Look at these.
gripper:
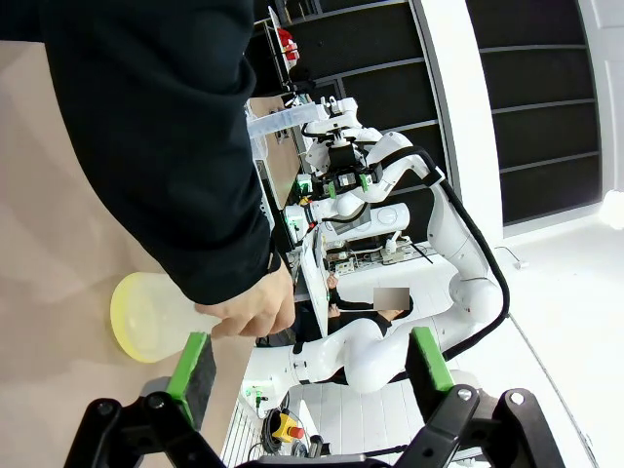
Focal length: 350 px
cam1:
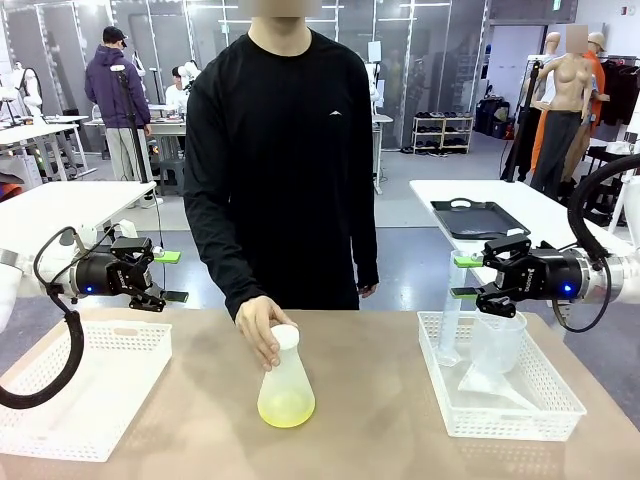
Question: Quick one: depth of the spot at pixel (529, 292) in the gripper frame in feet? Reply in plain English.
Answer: Close to 11.7 feet.

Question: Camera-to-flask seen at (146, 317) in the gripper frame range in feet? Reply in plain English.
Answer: It's 1.3 feet away.

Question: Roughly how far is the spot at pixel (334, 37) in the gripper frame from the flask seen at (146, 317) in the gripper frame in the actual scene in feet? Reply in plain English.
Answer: My estimate is 13.7 feet.

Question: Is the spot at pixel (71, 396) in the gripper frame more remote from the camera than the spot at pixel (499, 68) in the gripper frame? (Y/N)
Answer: N

